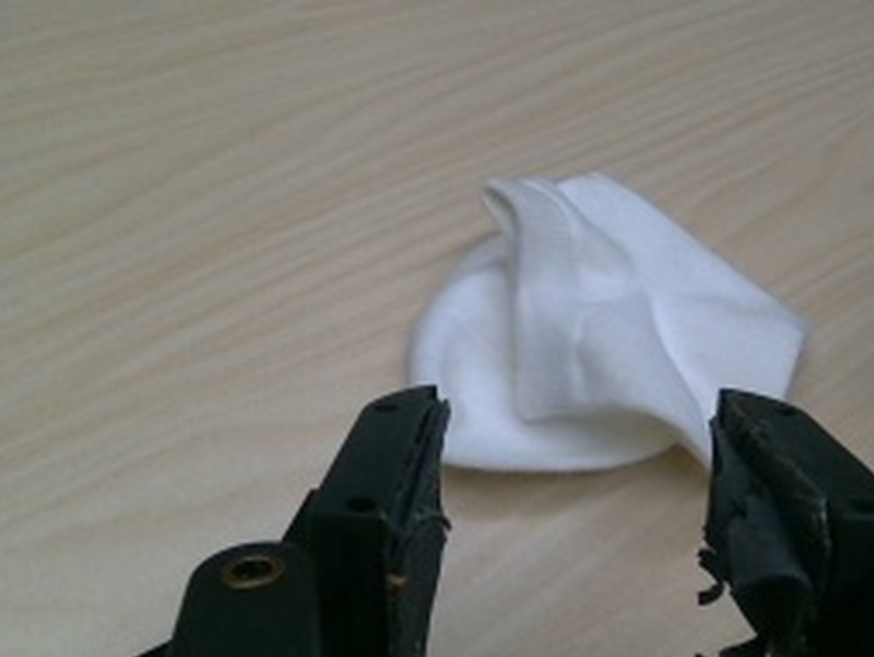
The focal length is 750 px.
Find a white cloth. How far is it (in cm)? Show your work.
Pixel: (590, 328)
Opposite edges: (418, 323), (803, 323)
Span in the image = 803 - 418 = 385 px
Actual span ≈ 9.6 cm
Depth = focal length * actual span / span in the image = 750 * 9.6 / 385 = 18.7 cm
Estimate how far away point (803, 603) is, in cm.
6.4
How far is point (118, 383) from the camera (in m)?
0.175
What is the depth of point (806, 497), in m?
0.066
